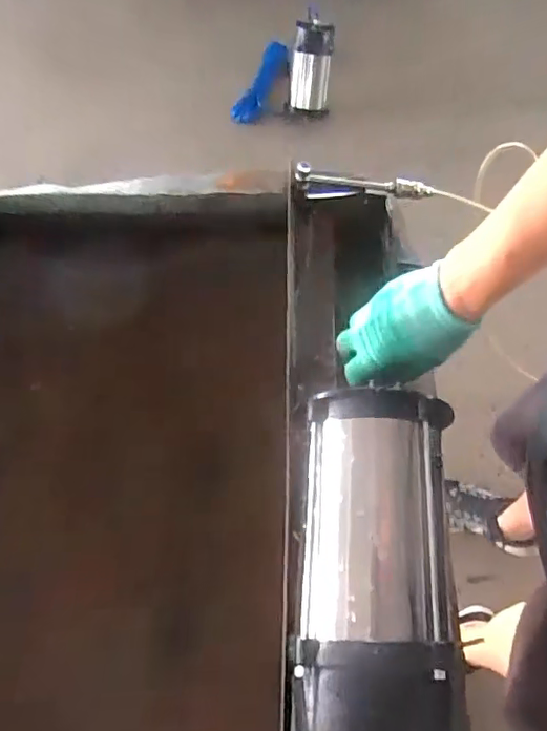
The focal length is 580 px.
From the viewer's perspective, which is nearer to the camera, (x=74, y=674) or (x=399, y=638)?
(x=399, y=638)

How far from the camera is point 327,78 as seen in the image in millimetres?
1694

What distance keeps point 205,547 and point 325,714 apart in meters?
0.427

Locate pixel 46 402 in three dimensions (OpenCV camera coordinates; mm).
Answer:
(-286, 43, 811)

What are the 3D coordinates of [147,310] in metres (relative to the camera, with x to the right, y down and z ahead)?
(-0.165, -0.078, 0.815)

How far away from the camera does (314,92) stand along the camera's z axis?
1.700 m

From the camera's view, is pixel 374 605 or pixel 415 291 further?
pixel 415 291

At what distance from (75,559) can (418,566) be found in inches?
20.40

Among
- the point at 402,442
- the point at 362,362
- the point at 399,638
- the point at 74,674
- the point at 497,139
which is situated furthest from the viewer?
the point at 497,139

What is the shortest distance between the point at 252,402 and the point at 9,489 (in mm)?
316

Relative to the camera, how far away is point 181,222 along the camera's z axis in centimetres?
78.4

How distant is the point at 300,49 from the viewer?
1.606 metres

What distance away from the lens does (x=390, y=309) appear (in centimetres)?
53.3

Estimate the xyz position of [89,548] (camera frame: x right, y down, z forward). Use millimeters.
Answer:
(-228, 230, 815)

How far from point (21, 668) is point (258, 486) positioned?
1.092 ft

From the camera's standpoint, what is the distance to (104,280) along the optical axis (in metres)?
0.809

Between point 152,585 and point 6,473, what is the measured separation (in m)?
0.233

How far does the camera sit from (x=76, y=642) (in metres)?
0.782

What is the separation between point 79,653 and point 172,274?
18.79 inches

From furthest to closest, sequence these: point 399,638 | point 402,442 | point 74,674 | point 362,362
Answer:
point 74,674, point 362,362, point 402,442, point 399,638

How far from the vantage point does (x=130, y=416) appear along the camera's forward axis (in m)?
0.830

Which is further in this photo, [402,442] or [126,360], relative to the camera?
[126,360]

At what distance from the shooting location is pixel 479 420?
1.369 metres
